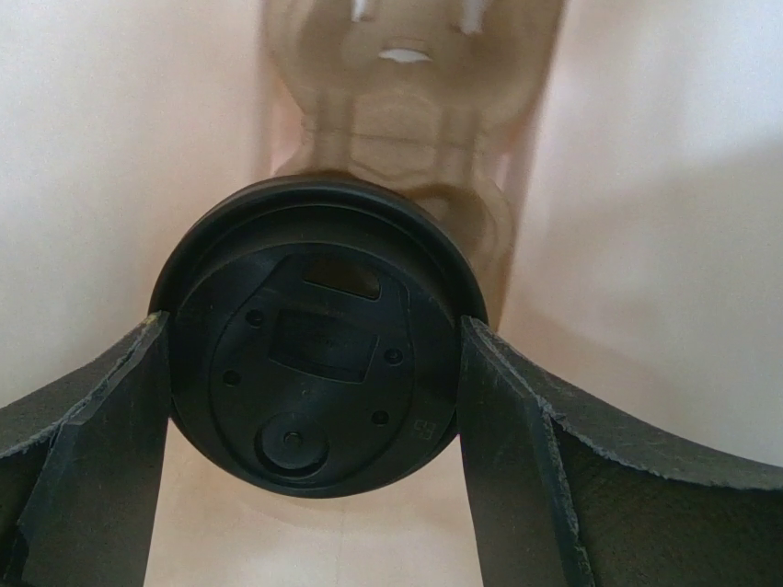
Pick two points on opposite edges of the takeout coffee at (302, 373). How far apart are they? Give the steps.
Physical span: about 7.8 cm
Endpoints: (279, 492), (341, 183)
Span in pixels = sqrt((341 - 279)^2 + (492 - 183)^2) = 315 px
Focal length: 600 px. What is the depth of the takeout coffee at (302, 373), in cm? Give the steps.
Depth = focal length * physical span / span in pixels = 600 * 7.8 / 315 = 14.9 cm
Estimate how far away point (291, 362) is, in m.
0.140
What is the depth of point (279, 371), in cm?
14.0
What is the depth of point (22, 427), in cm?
8.0
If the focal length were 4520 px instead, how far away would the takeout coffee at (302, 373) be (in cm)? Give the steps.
Depth = focal length * physical span / span in pixels = 4520 * 7.8 / 315 = 111.9 cm
